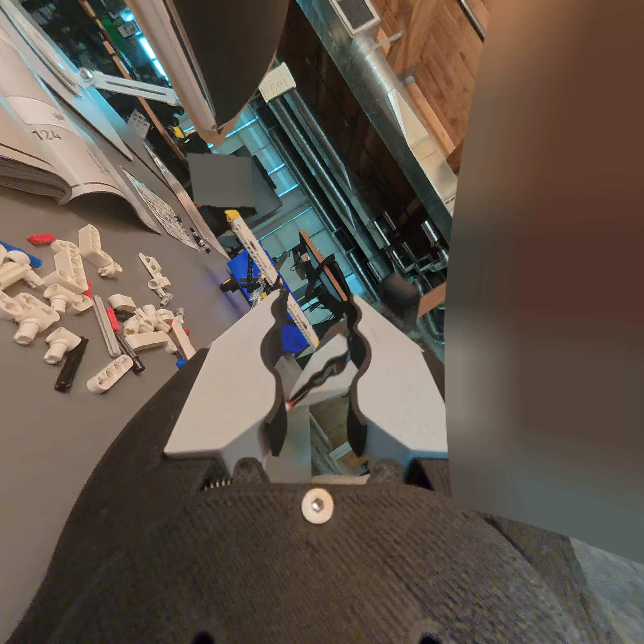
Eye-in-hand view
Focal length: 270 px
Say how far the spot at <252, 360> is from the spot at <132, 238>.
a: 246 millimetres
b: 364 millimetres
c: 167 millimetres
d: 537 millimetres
a
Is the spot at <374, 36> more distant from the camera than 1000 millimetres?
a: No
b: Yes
b
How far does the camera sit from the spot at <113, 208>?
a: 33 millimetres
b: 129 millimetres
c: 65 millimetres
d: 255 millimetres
d
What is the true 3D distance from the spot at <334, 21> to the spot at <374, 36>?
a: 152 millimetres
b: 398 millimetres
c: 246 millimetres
b
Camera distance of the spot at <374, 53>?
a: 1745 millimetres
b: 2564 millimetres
b
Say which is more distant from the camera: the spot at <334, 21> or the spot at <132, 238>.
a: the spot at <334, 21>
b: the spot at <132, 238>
a
